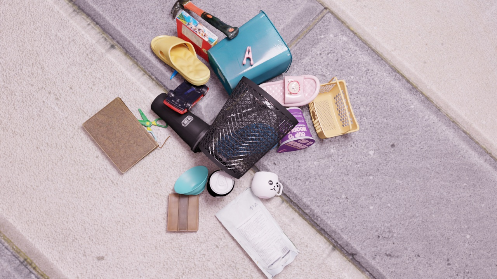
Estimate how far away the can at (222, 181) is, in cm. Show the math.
Edge pixels: (206, 183), (234, 183)
Actual size parallel to the image plane ≈ 8.6 cm
Apparent size = 234 − 206 = 28 px
Focal length ≈ 360 px
Depth = focal length × actual size ÷ apparent size = 360 × 8.6 ÷ 28 = 110.6 cm
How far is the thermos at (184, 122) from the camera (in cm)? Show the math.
Edge pixels: (152, 102), (200, 151)
Actual size parallel to the image plane ≈ 22.4 cm
Apparent size = √((200 − 152)² + (151 − 102)²) = 69 px
Depth = focal length × actual size ÷ apparent size = 360 × 22.4 ÷ 69 = 116.9 cm
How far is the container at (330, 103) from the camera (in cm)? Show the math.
Edge pixels: (332, 77), (349, 132)
Actual size parallel to the image plane ≈ 19.4 cm
Apparent size = √((349 − 332)² + (132 − 77)²) = 58 px
Depth = focal length × actual size ÷ apparent size = 360 × 19.4 ÷ 58 = 120.4 cm
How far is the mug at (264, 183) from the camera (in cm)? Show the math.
Edge pixels: (250, 186), (283, 186)
Actual size parallel to the image plane ≈ 10.6 cm
Apparent size = 283 − 250 = 33 px
Depth = focal length × actual size ÷ apparent size = 360 × 10.6 ÷ 33 = 115.6 cm
